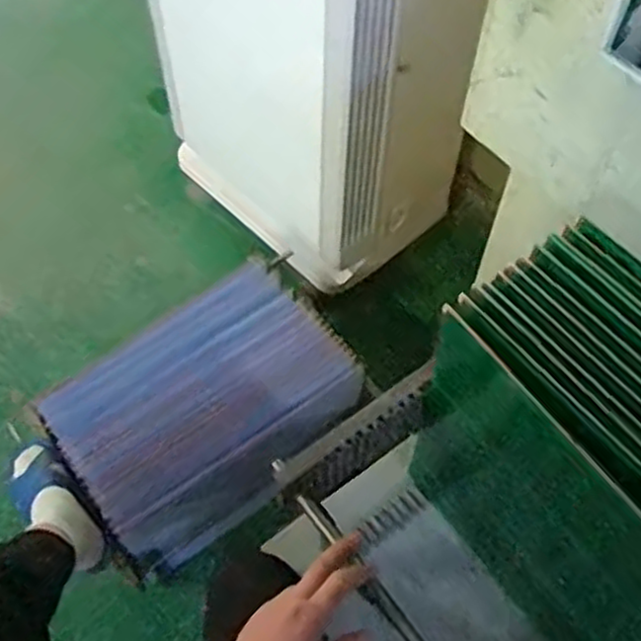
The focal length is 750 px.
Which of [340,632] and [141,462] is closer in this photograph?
[340,632]

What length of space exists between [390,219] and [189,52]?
0.638 m

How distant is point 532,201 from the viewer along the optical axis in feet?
2.999

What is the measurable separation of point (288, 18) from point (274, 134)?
26.4 cm

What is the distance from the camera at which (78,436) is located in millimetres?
1280

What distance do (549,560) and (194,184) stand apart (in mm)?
1424

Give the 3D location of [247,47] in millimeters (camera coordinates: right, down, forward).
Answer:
(-170, -632, 1745)

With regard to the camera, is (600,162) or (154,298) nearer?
(600,162)

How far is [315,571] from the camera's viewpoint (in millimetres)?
701

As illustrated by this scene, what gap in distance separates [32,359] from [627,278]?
138.7cm

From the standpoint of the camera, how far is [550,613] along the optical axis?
3.074ft

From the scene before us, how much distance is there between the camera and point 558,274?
0.709 metres

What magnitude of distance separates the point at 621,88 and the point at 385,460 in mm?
551

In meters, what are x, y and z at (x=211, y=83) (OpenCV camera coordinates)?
(-0.263, -0.573, 1.819)

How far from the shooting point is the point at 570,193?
85.8 centimetres

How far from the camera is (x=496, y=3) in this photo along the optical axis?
2.665ft

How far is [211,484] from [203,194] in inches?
38.55

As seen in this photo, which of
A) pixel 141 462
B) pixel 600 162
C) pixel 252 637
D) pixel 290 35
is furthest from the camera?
pixel 290 35

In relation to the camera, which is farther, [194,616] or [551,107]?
[194,616]

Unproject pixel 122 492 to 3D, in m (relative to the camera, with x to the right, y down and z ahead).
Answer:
(-0.316, 0.275, 1.200)

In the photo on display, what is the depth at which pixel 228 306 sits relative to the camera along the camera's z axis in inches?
56.64

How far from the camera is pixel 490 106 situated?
2.933ft

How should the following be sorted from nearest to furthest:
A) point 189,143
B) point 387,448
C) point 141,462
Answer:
point 387,448 → point 141,462 → point 189,143
